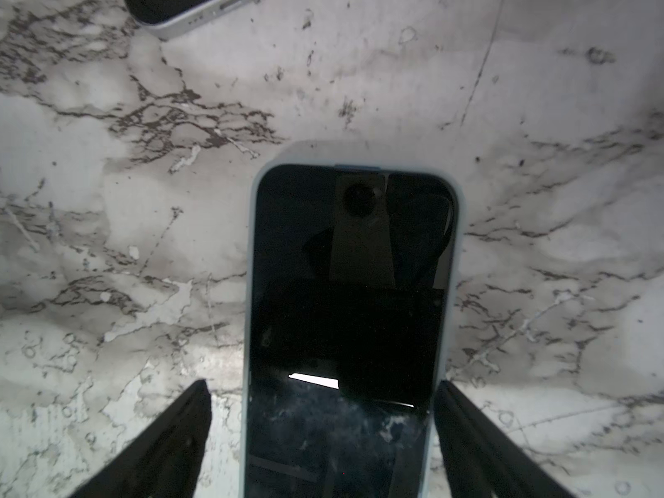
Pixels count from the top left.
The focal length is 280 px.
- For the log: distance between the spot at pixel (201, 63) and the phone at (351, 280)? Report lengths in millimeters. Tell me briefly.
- I'd say 94 mm.
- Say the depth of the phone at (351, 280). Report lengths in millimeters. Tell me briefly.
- It's roughly 100 mm from the lens.
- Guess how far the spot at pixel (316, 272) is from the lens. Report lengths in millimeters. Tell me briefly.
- Estimated at 100 mm.
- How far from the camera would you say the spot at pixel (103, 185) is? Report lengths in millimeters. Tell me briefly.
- 111 mm.
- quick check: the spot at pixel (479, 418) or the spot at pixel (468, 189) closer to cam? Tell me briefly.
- Going with the spot at pixel (479, 418).
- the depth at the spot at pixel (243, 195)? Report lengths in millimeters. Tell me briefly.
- 108 mm.
